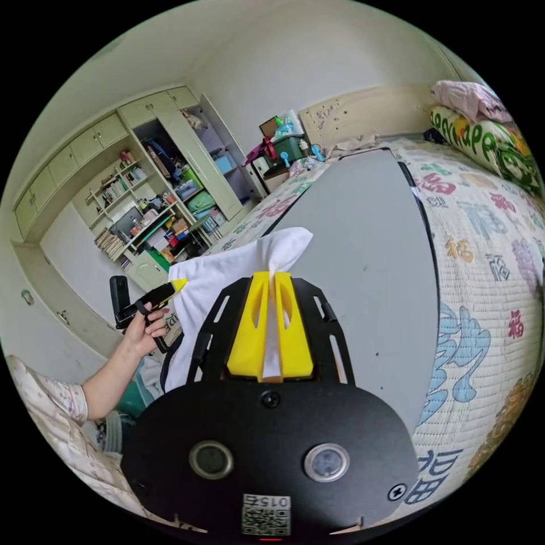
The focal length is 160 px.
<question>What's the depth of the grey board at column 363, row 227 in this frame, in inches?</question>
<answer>23in, roughly.</answer>
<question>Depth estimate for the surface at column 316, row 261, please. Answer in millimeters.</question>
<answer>Maybe 564mm.</answer>
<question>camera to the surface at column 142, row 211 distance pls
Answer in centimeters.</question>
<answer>Looks like 303cm.</answer>
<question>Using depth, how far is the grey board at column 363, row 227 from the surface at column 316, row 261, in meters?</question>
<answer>That's roughly 0.25m.</answer>
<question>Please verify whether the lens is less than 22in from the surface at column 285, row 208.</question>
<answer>No.</answer>
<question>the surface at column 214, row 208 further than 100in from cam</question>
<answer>Yes.</answer>
